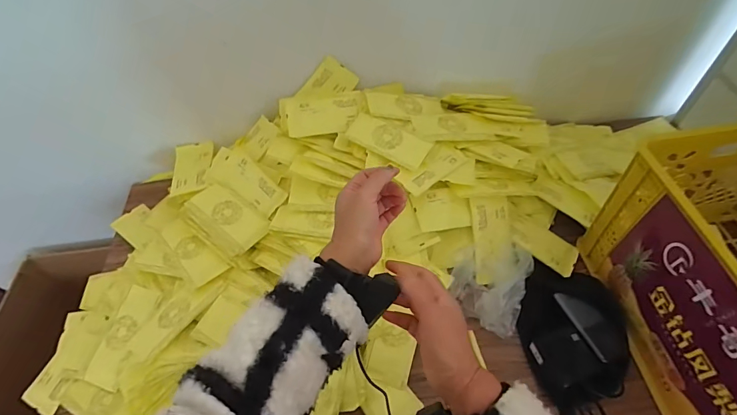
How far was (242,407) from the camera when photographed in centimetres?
32.5

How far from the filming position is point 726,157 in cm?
62.0

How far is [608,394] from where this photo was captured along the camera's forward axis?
60.6cm

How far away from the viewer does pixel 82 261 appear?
1175mm

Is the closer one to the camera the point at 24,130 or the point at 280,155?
the point at 280,155

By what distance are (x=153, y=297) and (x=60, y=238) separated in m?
1.183

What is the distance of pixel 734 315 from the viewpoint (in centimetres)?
45.6

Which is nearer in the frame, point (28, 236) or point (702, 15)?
point (702, 15)

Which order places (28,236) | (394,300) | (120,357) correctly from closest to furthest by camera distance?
(394,300) → (120,357) → (28,236)

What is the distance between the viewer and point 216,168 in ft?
2.719

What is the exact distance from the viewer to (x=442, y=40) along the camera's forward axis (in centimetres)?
135.2

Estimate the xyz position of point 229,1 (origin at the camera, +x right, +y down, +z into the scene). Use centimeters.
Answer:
(-44.0, -65.3, 120.3)

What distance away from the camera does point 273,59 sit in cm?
129.5

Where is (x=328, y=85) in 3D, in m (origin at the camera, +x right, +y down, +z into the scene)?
(-0.085, -0.259, 0.805)

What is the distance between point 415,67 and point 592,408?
1.184 metres

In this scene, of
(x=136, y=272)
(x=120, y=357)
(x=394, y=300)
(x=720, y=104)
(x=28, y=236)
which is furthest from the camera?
(x=28, y=236)

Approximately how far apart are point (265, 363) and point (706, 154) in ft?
2.364

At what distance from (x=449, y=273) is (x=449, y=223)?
95 millimetres

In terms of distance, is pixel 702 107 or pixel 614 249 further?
pixel 702 107

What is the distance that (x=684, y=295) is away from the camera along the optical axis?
1.702ft

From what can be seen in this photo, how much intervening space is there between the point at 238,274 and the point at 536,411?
545mm

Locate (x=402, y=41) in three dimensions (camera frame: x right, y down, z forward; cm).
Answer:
(12.6, -62.0, 142.2)

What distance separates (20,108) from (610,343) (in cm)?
183.6
